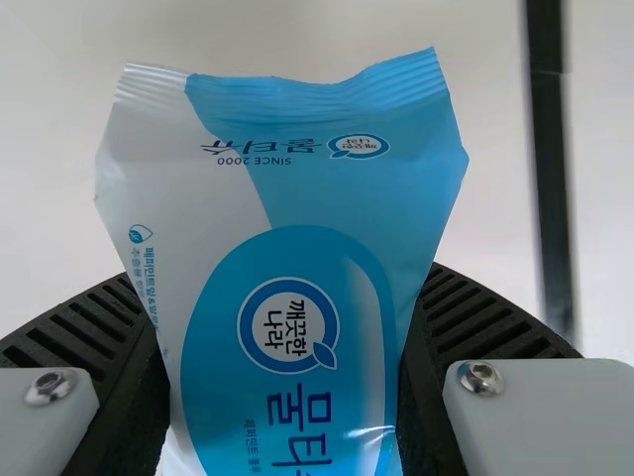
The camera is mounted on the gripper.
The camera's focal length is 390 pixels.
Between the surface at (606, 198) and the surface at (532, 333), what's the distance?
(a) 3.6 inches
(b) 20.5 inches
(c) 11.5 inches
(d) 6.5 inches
(d)
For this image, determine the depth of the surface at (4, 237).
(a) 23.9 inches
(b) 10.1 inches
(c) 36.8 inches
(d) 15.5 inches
(b)
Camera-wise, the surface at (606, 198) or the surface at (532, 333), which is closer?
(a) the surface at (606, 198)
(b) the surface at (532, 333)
(b)
